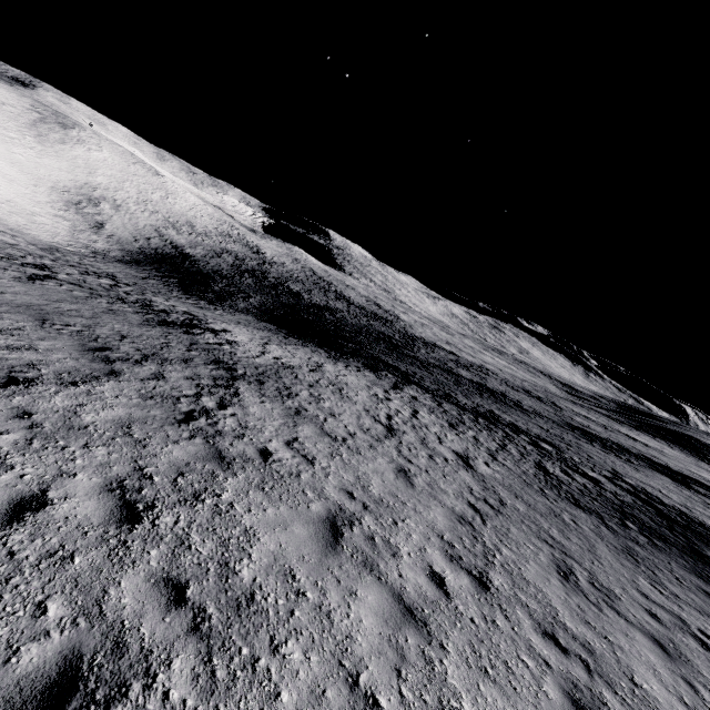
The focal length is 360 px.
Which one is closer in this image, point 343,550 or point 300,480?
point 343,550

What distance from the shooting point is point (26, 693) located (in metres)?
2.57

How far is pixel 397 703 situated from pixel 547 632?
3588 mm

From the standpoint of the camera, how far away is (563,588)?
7.39 metres

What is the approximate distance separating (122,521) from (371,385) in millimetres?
18187

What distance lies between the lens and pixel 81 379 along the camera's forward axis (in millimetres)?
7613

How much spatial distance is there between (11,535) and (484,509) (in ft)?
31.8

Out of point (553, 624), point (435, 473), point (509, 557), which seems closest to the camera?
point (553, 624)

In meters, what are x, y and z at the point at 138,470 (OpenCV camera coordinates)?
(-3.34, 1.78, 5.46)

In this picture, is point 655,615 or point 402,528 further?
point 655,615

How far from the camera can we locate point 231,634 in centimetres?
361

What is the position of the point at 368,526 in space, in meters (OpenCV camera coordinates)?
(0.26, 3.20, 6.62)

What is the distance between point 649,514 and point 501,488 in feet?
29.6

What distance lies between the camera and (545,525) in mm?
10484

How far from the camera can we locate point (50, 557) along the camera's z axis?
11.8ft

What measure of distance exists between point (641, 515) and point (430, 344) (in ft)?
197

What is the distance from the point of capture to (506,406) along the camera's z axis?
3484 cm

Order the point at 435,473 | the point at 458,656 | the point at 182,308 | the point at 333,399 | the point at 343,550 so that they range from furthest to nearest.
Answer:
the point at 182,308 > the point at 333,399 > the point at 435,473 > the point at 343,550 > the point at 458,656

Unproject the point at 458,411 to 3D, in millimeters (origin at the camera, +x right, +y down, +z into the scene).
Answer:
(7172, 3874, 24547)

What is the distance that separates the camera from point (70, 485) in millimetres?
4633

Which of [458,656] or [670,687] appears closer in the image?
[458,656]

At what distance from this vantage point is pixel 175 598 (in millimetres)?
3729

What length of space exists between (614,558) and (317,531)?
9454 millimetres
